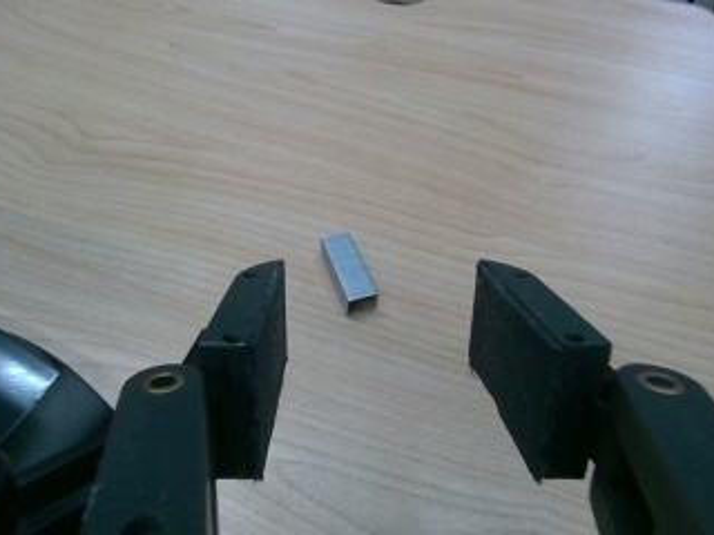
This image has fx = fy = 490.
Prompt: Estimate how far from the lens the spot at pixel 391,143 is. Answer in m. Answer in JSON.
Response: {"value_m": 0.263}

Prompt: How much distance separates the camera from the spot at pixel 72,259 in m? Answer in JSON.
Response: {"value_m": 0.200}

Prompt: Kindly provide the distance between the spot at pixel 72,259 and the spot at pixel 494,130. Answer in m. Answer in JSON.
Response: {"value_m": 0.225}

